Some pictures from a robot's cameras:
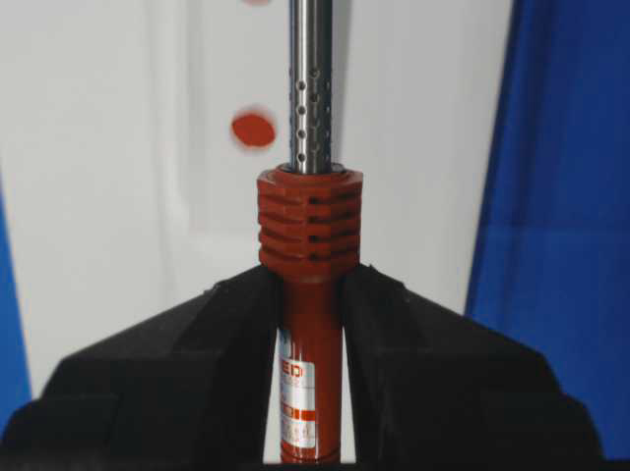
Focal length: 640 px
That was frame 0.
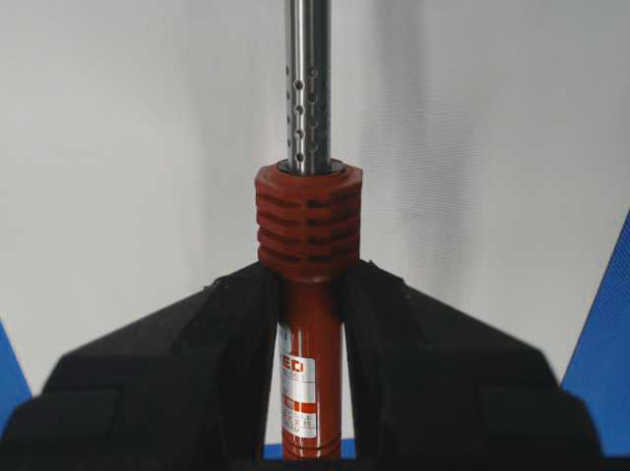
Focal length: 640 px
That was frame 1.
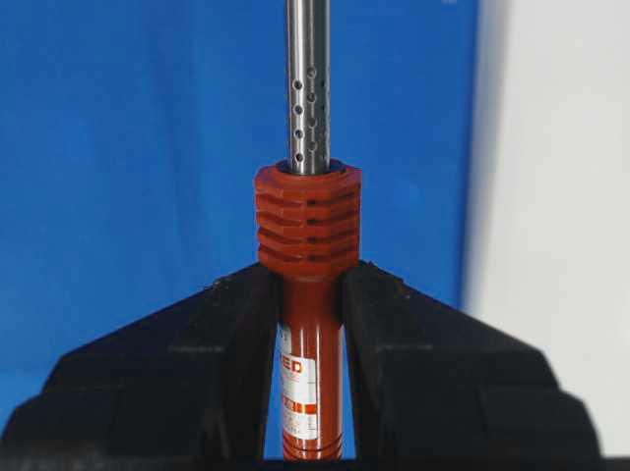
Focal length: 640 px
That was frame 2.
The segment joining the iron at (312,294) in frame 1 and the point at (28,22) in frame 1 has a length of 10.3 centimetres.
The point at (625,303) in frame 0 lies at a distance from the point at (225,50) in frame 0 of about 25.4 centimetres.
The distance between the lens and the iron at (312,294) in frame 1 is 14.6 centimetres.
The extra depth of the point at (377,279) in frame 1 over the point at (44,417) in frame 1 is 5.3 centimetres.
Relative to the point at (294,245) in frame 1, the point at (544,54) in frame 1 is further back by 4.4 centimetres.
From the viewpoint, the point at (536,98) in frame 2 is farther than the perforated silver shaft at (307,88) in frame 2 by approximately 12.2 centimetres.
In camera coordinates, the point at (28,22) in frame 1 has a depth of 16.6 centimetres.
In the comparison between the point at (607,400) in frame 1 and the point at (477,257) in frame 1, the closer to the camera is the point at (477,257) in frame 1.
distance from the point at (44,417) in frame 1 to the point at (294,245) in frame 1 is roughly 7.5 centimetres
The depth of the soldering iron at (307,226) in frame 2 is 13.9 centimetres.
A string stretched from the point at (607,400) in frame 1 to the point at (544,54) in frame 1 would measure 19.0 centimetres.
